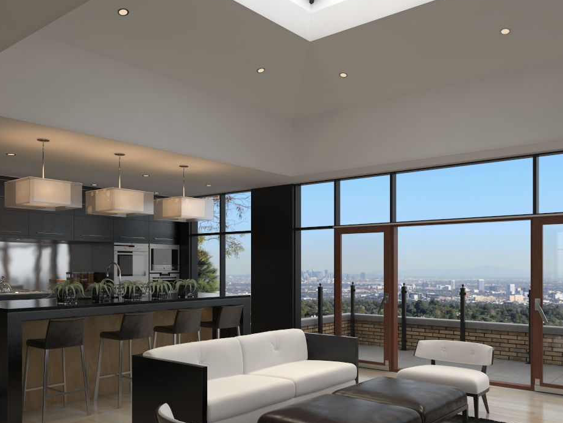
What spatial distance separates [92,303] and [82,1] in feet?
11.1

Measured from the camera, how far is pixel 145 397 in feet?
13.0

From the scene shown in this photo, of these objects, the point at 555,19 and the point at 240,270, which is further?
the point at 240,270

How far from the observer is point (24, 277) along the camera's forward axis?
27.9 feet

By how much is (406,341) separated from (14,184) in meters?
6.56

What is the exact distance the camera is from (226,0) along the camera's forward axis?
525cm

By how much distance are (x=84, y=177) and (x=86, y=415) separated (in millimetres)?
3924

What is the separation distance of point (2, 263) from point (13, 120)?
4196 millimetres

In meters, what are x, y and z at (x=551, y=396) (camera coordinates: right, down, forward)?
(2.99, 2.04, 5.80)

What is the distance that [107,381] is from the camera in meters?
5.92

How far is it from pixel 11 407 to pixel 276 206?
5.05 meters

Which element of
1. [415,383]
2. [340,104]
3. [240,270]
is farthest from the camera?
[240,270]

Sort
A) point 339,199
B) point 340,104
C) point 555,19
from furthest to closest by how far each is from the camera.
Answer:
point 339,199
point 340,104
point 555,19

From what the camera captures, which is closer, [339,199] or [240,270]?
[339,199]

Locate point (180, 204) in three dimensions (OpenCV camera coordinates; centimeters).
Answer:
(-123, -8, 661)

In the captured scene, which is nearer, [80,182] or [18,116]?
[18,116]

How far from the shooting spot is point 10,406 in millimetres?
4546

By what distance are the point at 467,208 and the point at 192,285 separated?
356 cm

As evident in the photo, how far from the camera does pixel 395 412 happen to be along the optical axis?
11.4ft

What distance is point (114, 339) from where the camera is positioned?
215 inches

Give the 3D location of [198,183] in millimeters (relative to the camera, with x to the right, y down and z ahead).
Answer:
(-1288, -430, 8478)

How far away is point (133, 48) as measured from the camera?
5598 mm

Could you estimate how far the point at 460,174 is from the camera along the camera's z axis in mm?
6902
